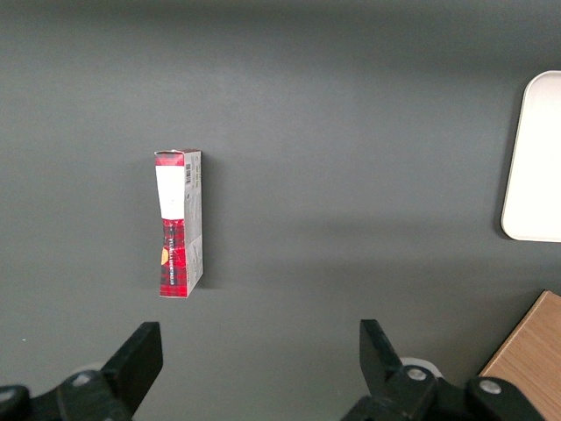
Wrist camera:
Determine whether the surface at column 400, row 28 or the surface at column 323, row 399 is closer to the camera.
(A) the surface at column 400, row 28
(B) the surface at column 323, row 399
(A) the surface at column 400, row 28
How far is the surface at column 525, row 305 from the surface at column 149, row 273?
(A) 107.8 cm
(B) 63.5 cm
(B) 63.5 cm
what depth is the surface at column 382, row 368 at
(A) 10.6 cm
(B) 48.3 cm
(C) 22.6 cm
(A) 10.6 cm
Give the 3D distance separating the surface at column 323, row 399 and the surface at column 333, row 178.
(A) 39.7 cm
(B) 83.6 cm
(C) 18.8 cm
(A) 39.7 cm
Can you tell how far the surface at column 194, row 313 is from the camera?
(A) 57.1 cm
(B) 99.8 cm
(A) 57.1 cm
For this image, determine the depth of the surface at column 149, row 273.
(A) 552.8 cm
(B) 119.9 cm
(C) 257.5 cm
(D) 55.9 cm
(D) 55.9 cm
how far away is the surface at column 382, row 368 from the surface at column 400, row 28
(A) 51.2 cm
(B) 34.6 cm
(C) 23.4 cm
(D) 75.7 cm
(A) 51.2 cm
Report the depth value at the surface at column 333, row 178.
(A) 52.8 cm
(B) 95.1 cm
(C) 29.3 cm
(A) 52.8 cm
